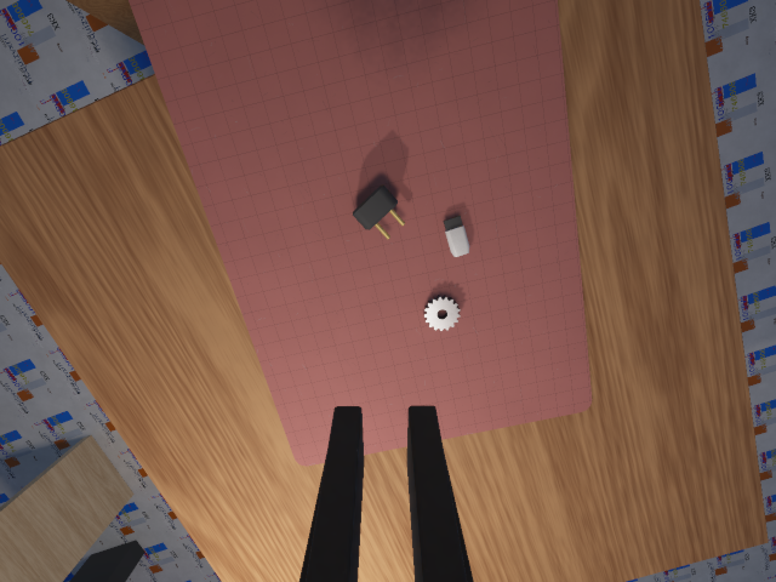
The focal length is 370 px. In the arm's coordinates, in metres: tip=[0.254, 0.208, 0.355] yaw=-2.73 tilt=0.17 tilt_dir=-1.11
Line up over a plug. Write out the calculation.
Plug: at (377, 210)
Spot straight below the gripper: (386, 254)
Gap right in the picture ≈ -0.007 m
Gap up in the picture ≈ 0.046 m
Picture right, in the arm's axes = (cos(yaw), sin(yaw)) = (cos(-2.73), sin(-2.73)) = (-0.916, -0.400)
Picture up, in the arm's axes = (-sin(yaw), cos(yaw)) = (0.400, -0.916)
Move = gap right × picture right + gap up × picture up = -0.007 × (-0.916, -0.400) + 0.046 × (0.400, -0.916) = (0.025, -0.039) m
New position = tip + move = (0.254, 0.208) + (0.025, -0.039) = (0.279, 0.169) m
Distance to move = √(0.025² + (-0.039)²) = 0.046 m
Lined up to begin with (within 0.02 m)? 0.046 ≥ 0.02, so no
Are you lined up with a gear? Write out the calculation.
Gear: at (437, 307)
Spot straight below the gripper: (386, 254)
Gap right in the picture ≈ 0.053 m
Gap up in the picture ≈ -0.054 m
Picture right, in the arm's axes = (cos(yaw), sin(yaw)) = (cos(-2.73), sin(-2.73)) = (-0.916, -0.400)
Picture up, in the arm's axes = (-sin(yaw), cos(yaw)) = (0.400, -0.916)
Move = gap right × picture right + gap up × picture up = 0.053 × (-0.916, -0.400) + (-0.054) × (0.400, -0.916) = (-0.070, 0.028) m
New position = tip + move = (0.254, 0.208) + (-0.070, 0.028) = (0.184, 0.236) m
Distance to move = √((-0.070)² + 0.028²) = 0.075 m
Lined up (within 0.02 m)? 0.075 ≥ 0.02, so no
